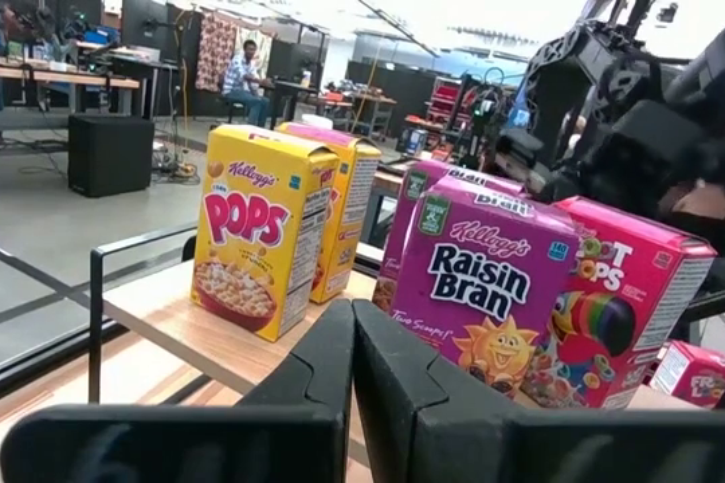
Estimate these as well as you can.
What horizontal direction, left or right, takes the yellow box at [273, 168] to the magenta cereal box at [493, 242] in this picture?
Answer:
right
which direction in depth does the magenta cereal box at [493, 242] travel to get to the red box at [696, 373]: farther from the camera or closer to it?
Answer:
farther
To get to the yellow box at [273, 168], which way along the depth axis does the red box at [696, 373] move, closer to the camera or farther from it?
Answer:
closer
